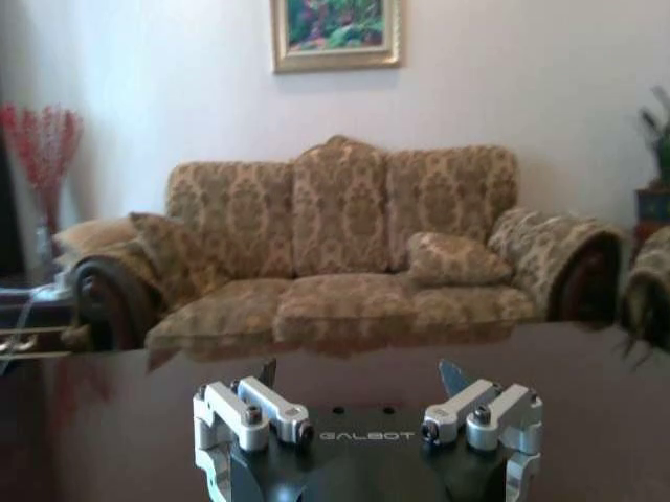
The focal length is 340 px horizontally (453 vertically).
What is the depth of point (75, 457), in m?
0.632
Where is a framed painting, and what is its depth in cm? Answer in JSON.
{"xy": [319, 36], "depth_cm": 219.2}
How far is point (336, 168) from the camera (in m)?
2.010
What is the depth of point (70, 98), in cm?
225.2
